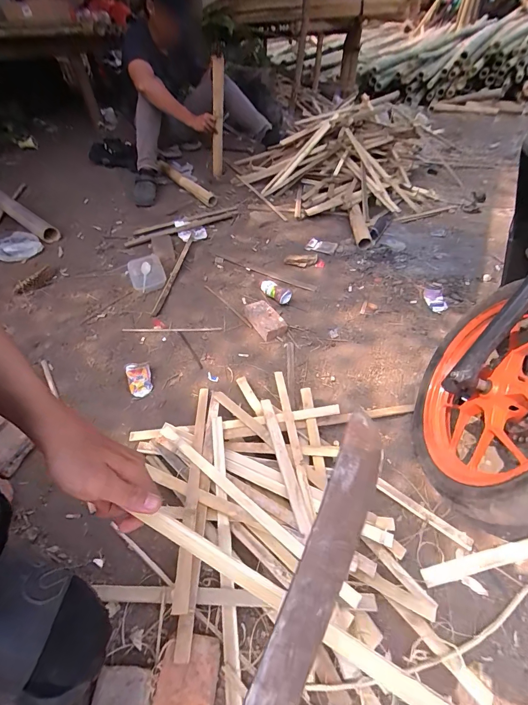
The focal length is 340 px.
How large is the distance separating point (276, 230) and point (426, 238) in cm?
67.6

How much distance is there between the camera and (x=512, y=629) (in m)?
0.603

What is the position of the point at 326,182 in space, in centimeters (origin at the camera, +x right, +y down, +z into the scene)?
(33.3, -90.0, 182.5)

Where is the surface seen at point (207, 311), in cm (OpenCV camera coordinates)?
(-19.7, -14.4, 120.8)

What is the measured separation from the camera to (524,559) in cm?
67.9

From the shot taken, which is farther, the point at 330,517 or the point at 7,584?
the point at 7,584

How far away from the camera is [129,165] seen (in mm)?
2070

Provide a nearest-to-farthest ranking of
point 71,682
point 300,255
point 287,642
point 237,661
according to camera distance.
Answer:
point 287,642 → point 71,682 → point 237,661 → point 300,255

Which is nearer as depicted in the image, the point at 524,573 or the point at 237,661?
the point at 237,661

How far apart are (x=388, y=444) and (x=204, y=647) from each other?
570mm

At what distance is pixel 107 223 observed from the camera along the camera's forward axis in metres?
1.705

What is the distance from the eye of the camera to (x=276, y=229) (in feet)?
5.215

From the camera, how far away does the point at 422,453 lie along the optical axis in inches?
31.29

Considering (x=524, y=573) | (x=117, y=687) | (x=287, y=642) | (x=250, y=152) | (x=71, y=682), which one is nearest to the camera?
(x=287, y=642)

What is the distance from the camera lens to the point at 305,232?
1.600 meters

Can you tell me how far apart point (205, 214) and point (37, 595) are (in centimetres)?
165.6

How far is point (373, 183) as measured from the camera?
1.765 metres

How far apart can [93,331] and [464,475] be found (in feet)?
3.668

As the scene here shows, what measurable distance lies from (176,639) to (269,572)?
0.599 feet

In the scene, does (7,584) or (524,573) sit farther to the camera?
(524,573)

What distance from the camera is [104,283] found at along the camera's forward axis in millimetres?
1369

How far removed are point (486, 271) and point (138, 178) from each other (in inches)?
71.38

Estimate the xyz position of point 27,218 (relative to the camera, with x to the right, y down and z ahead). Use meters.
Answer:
(-1.110, -0.630, 1.616)
